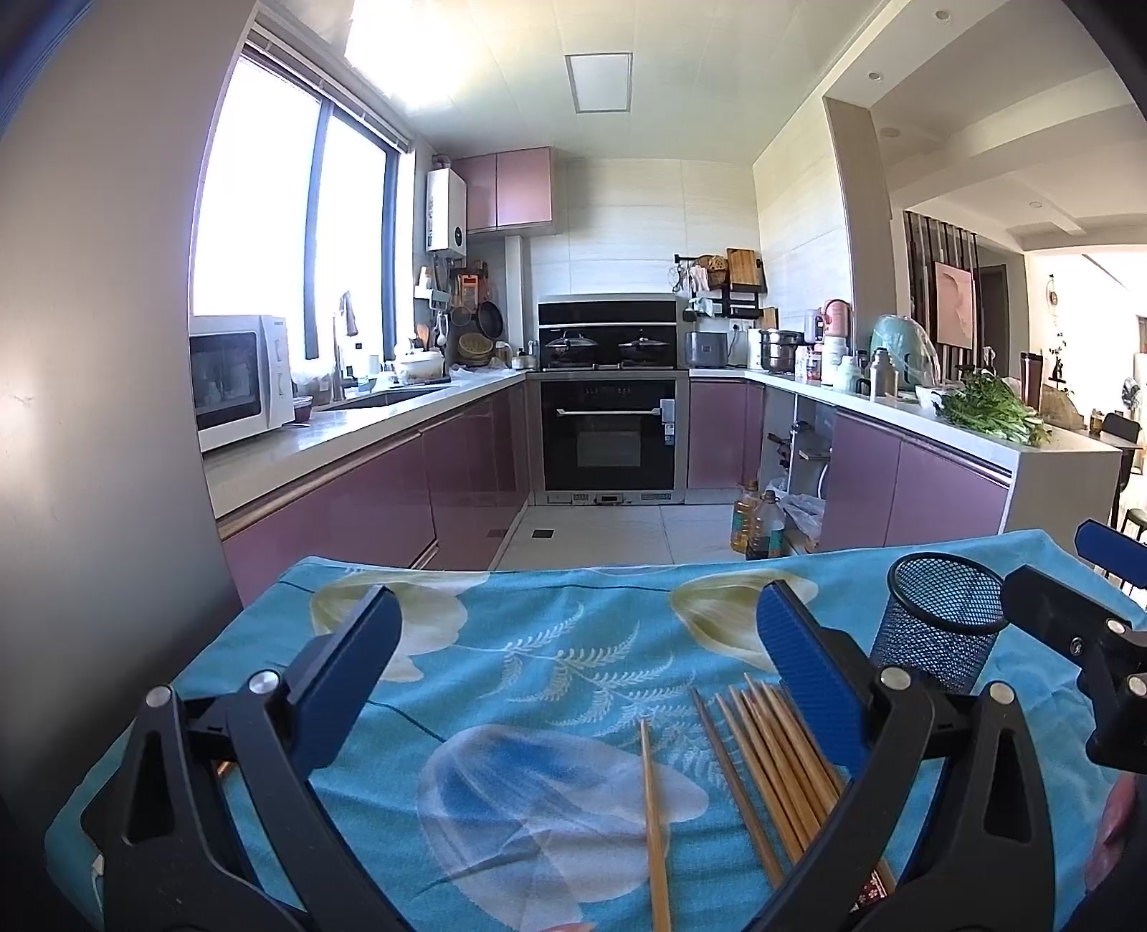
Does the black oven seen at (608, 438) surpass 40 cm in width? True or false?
True

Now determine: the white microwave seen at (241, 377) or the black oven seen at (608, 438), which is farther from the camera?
black oven

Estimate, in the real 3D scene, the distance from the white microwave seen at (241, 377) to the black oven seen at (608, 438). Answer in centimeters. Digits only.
203.4

